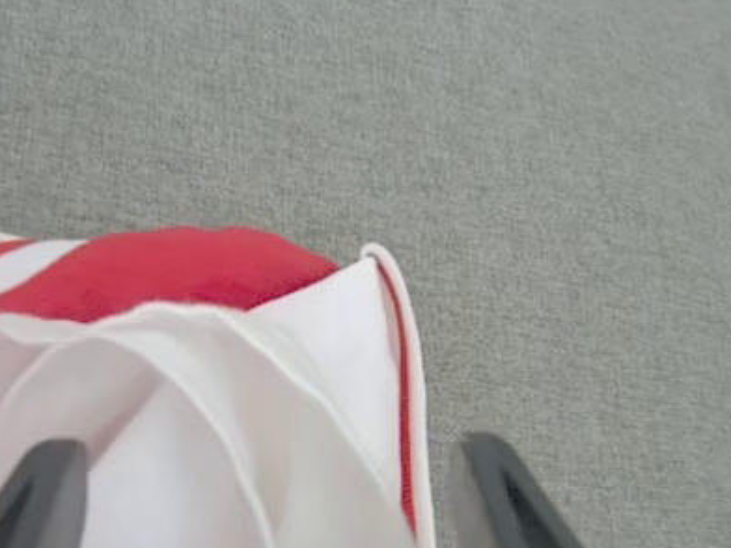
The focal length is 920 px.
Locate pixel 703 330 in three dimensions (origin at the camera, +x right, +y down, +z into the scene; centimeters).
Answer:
(9.9, 1.7, 27.7)

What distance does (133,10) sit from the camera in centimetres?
24.0

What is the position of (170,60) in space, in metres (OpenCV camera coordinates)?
(-0.049, -0.053, 0.237)

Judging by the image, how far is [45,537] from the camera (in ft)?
0.293

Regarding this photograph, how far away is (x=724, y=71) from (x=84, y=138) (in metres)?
0.250

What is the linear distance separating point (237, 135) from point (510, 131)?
3.48 inches

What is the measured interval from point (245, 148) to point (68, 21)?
0.171 feet

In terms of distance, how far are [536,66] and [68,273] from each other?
18.6cm

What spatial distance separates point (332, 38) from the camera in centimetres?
26.9

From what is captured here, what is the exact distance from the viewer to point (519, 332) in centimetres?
24.2

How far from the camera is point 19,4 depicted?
0.226 metres

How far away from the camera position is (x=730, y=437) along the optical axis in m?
0.260

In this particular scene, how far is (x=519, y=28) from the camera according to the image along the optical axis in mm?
313

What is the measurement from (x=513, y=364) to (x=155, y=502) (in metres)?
0.137

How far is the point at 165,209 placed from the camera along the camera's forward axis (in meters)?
0.212

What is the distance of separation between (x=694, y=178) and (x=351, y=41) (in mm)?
124

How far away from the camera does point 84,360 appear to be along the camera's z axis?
11.9 cm

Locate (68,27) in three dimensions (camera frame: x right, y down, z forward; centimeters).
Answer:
(-7.2, -5.9, 22.8)
